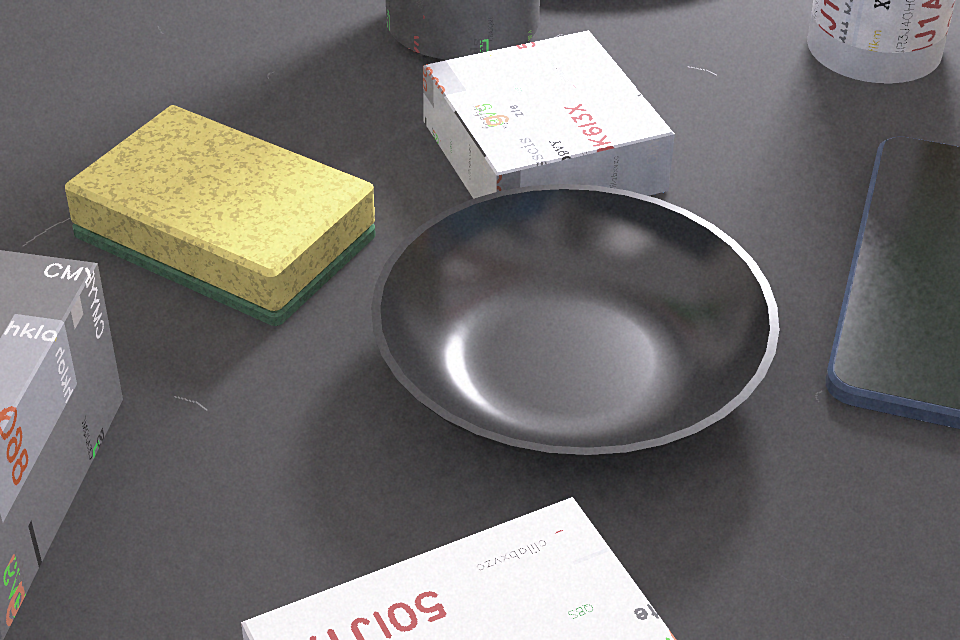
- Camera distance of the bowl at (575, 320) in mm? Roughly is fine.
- 576 mm
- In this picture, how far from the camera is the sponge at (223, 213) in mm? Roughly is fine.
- 584 mm
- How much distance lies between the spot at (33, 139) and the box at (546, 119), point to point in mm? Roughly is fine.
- 204 mm
